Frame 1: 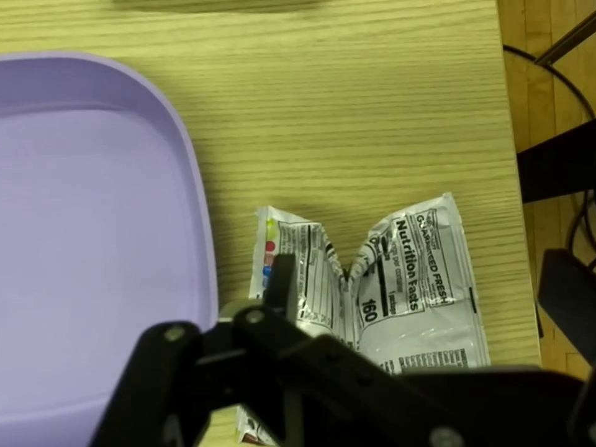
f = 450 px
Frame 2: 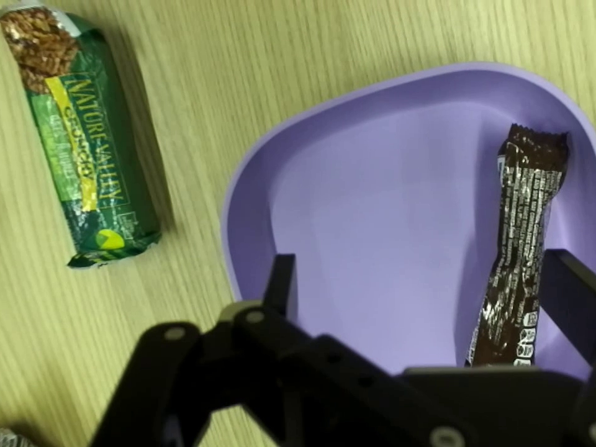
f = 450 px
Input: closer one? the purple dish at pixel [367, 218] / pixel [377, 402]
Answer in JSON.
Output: {"result": "pixel [377, 402]"}
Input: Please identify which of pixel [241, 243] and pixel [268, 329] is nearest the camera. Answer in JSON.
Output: {"result": "pixel [268, 329]"}
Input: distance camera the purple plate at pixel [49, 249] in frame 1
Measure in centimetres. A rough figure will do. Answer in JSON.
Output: {"result_cm": 24}
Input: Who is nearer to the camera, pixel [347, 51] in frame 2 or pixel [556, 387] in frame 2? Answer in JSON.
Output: {"result": "pixel [556, 387] in frame 2"}
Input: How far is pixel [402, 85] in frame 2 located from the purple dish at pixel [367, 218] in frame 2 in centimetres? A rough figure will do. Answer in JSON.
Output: {"result_cm": 7}
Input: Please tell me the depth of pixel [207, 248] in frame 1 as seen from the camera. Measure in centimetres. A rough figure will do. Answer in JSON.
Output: {"result_cm": 21}
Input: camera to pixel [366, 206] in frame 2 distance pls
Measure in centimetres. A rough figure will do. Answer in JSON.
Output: {"result_cm": 24}
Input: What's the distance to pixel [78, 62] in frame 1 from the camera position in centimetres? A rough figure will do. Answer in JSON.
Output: {"result_cm": 22}
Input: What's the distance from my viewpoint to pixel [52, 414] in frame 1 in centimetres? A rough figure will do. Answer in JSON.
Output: {"result_cm": 24}
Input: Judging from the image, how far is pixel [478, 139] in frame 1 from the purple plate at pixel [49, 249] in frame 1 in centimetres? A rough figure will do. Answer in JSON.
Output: {"result_cm": 23}
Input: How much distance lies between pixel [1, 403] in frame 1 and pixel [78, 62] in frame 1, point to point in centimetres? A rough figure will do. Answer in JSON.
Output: {"result_cm": 17}
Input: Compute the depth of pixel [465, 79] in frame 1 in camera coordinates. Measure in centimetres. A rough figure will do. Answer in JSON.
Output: {"result_cm": 24}
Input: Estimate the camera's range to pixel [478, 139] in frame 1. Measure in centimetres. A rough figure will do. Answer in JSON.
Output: {"result_cm": 24}
